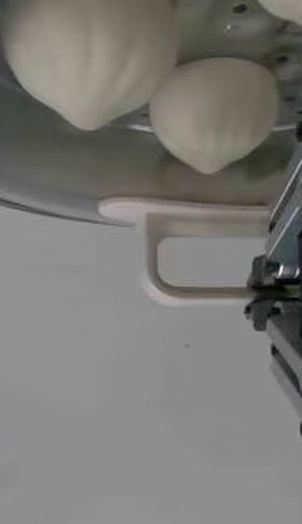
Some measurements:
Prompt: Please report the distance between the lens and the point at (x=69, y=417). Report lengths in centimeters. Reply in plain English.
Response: Somewhere near 47.7 cm.

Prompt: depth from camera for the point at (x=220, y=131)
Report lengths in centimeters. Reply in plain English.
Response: Somewhere near 27.3 cm.

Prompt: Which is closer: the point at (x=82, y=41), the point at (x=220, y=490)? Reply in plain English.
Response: Closer: the point at (x=82, y=41)

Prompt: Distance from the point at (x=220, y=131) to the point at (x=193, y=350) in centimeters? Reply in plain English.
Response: Around 29.7 cm, point to point.

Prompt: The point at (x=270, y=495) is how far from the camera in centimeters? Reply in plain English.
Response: I'd estimate 50.3 cm.

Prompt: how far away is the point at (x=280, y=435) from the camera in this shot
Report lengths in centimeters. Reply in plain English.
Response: 51.5 cm, roughly.

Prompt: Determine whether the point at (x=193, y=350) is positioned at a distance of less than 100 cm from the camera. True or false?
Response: True

